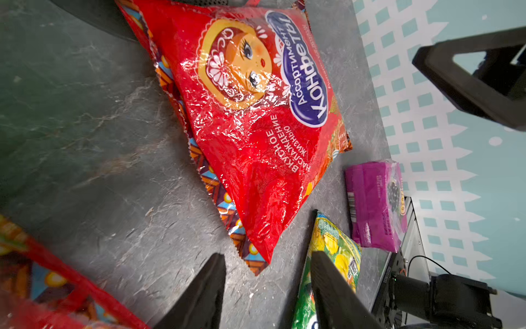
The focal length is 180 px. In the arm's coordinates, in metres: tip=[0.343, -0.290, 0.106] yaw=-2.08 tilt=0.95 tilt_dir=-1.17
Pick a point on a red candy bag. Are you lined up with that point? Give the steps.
Red candy bag: pixel (254, 103)
Where the gripper would land, going straight down: (265, 264)
Gap right in the picture ≈ 0.027 m (as if seen from straight overhead; perspective puts the point's pixel left of the landing spot)
Gap up in the picture ≈ 0.115 m
Picture right, in the arm's axes = (cos(yaw), sin(yaw)) = (cos(-2.08), sin(-2.08)) = (-0.487, -0.873)
Picture up, in the arm's axes = (-sin(yaw), cos(yaw)) = (0.873, -0.487)
Move = gap right * picture right + gap up * picture up = 0.027 * (-0.487, -0.873) + 0.115 * (0.873, -0.487) = (0.087, -0.080) m
Target = tip + move = (0.343, -0.290) + (0.087, -0.080) = (0.430, -0.370) m
Distance to move = sqrt(0.087^2 + (-0.080)^2) = 0.118 m
Lined up (within 0.02 m)? 0.118 >= 0.02, so no
